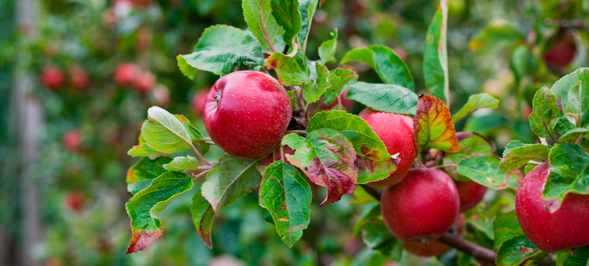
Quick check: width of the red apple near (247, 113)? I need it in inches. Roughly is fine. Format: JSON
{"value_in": 3}
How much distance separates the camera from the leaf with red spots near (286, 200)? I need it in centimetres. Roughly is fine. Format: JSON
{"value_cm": 39}
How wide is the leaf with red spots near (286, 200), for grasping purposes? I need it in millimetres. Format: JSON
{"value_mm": 40}
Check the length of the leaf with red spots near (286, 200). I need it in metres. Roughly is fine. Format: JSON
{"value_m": 0.06}
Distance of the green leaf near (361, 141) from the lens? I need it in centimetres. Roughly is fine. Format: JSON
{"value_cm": 39}
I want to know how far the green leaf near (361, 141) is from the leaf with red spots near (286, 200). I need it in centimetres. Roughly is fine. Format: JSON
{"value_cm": 7}
